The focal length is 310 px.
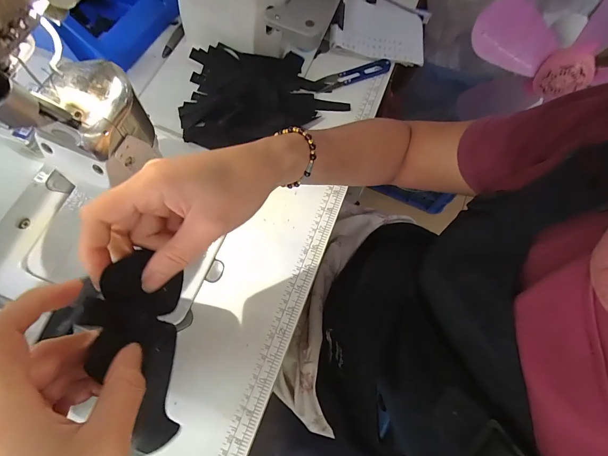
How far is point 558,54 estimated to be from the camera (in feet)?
1.42

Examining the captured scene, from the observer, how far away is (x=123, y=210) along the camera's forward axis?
6.94 inches

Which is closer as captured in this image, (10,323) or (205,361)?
(10,323)

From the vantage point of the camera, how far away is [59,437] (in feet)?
0.41

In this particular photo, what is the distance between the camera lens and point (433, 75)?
678mm

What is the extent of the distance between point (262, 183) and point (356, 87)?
0.31 m

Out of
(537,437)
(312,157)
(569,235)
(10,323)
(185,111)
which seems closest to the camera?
(10,323)

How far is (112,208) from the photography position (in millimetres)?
175

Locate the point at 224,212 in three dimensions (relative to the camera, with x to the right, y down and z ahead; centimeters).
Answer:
(-4.8, -0.9, 19.0)

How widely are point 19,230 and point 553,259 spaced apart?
1.608 feet

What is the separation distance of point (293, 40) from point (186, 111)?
16.1 centimetres

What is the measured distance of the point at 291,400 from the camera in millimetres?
509

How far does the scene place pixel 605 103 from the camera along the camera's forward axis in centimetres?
20.1

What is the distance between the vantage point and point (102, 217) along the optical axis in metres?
0.17

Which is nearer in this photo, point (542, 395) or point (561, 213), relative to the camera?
point (542, 395)

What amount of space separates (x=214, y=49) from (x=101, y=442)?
0.44 meters

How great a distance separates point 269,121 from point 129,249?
0.859 ft

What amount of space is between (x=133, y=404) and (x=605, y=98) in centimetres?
33.1

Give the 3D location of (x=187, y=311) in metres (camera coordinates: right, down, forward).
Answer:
(-0.128, 0.092, 0.345)

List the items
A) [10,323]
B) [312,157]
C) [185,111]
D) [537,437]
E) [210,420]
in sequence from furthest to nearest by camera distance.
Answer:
[185,111] → [210,420] → [312,157] → [537,437] → [10,323]

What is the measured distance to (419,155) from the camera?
32.4 centimetres

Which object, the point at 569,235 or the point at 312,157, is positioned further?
the point at 312,157

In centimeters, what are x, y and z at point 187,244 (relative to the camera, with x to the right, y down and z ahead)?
(-7.0, 1.0, 18.9)
